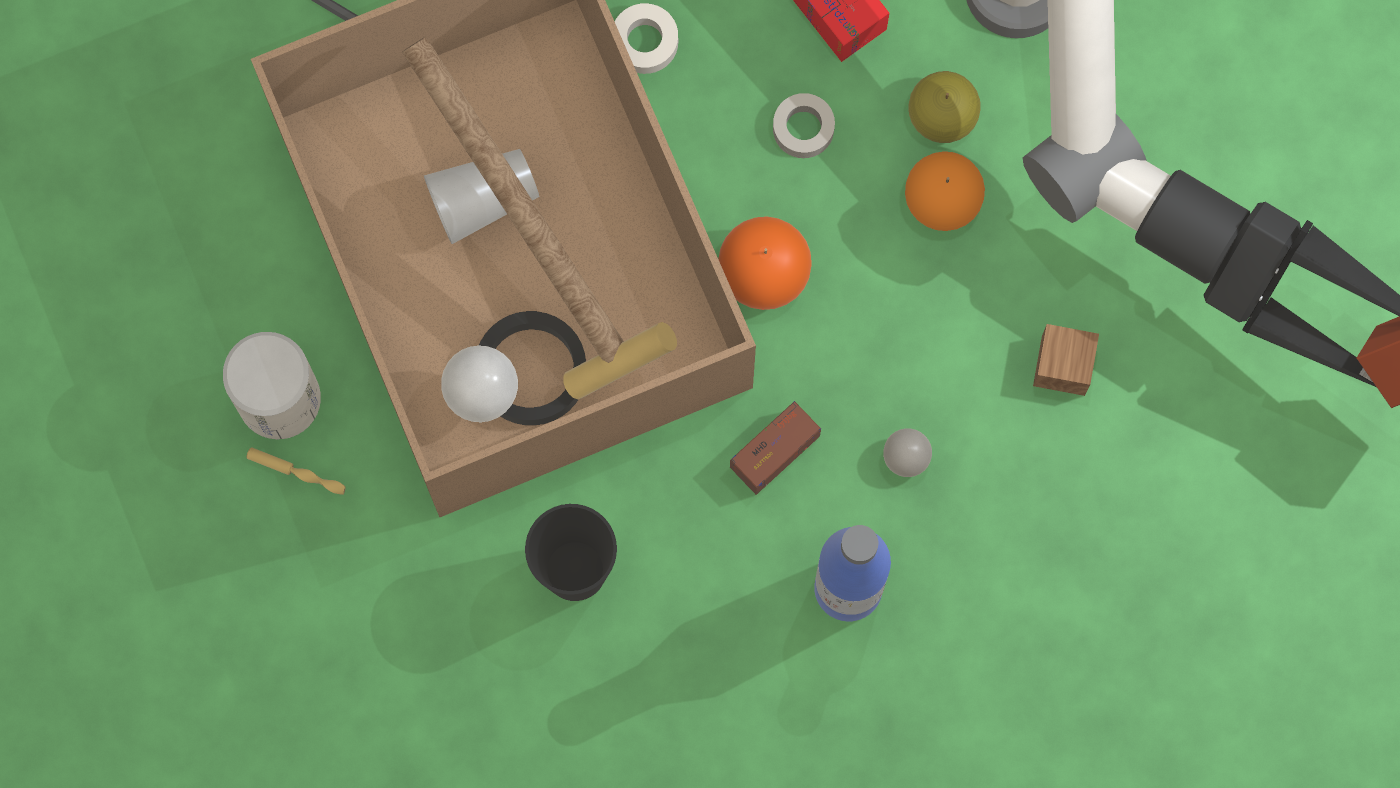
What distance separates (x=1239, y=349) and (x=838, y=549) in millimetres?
457

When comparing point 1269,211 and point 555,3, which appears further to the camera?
point 555,3

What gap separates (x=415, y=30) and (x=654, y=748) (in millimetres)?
663

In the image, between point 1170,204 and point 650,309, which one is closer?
point 1170,204

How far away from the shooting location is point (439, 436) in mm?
3222

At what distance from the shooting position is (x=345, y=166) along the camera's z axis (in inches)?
128.87

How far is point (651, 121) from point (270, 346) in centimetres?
38.0

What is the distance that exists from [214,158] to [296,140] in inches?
2.97

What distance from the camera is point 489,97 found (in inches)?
129.41

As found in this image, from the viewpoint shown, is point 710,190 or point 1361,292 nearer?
point 1361,292

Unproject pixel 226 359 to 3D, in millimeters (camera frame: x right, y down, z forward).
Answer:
(-407, -30, 3130)

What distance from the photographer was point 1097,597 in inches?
125.79

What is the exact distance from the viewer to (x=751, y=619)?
3191 mm

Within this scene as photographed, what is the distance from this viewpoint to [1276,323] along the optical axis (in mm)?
3089

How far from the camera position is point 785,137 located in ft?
10.71

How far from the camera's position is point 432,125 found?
328.2cm

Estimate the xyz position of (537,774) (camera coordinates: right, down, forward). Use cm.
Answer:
(-14.1, 33.0, 316.2)

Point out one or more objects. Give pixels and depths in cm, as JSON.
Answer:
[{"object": "hammer", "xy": [540, 238], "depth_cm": 313.4}]
